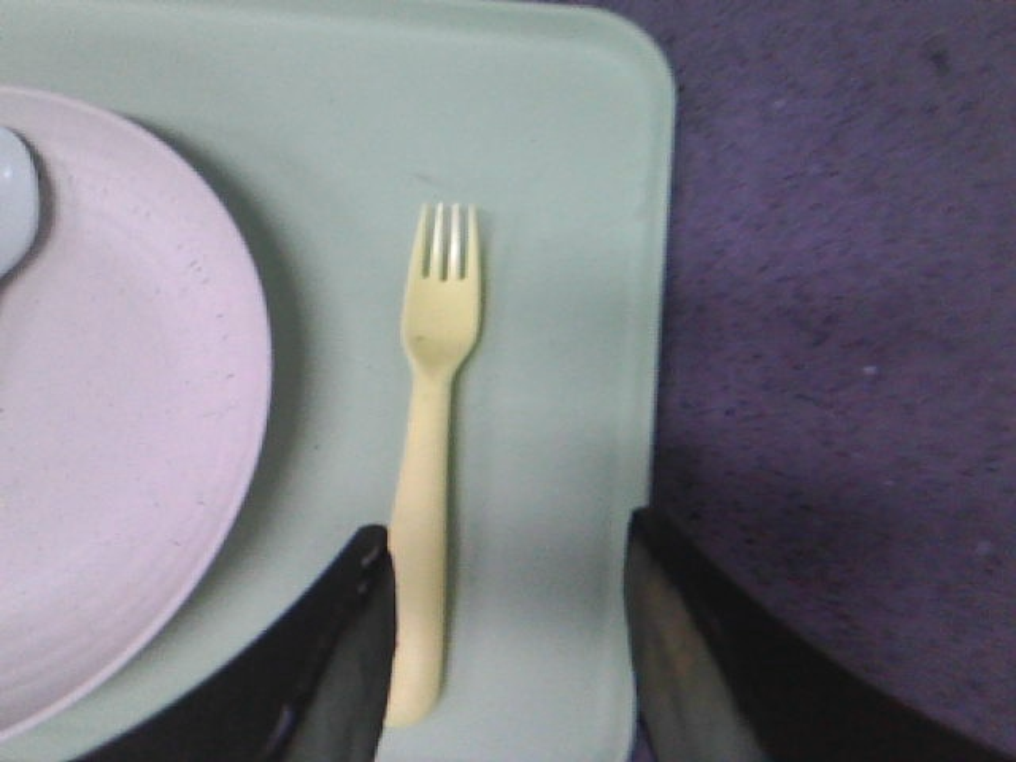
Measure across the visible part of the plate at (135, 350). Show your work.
Actual size ≈ 15.5 cm
Opposite edges: (135, 126), (135, 653)
Size in pixels = 653 − 126 = 527 px
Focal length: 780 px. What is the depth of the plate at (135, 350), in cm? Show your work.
Depth = focal length × actual size ÷ size in pixels = 780 × 15.5 ÷ 527 = 22.9 cm
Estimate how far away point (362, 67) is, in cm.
28.2
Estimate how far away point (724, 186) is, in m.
0.277
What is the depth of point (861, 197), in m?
0.277
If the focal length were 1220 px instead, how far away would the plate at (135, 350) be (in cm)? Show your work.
Depth = focal length × actual size ÷ size in pixels = 1220 × 15.5 ÷ 527 = 35.9 cm
